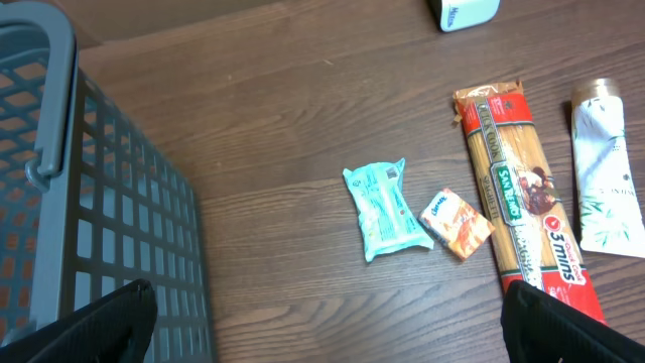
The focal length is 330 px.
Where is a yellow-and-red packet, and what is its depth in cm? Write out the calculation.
Pixel: (450, 218)
Endpoints: (431, 203), (480, 244)
Size in the image = √((480 − 431)² + (244 − 203)²) = 64 px
Actual size ≈ 7.2 cm
Depth = focal length × actual size / size in the image = 330 × 7.2 / 64 = 37.1 cm
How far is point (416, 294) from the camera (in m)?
0.39
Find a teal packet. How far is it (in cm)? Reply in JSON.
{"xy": [393, 231], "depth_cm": 39.3}
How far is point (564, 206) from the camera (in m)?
0.40
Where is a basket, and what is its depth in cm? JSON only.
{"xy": [99, 215], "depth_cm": 23.7}
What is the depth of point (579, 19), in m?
0.50
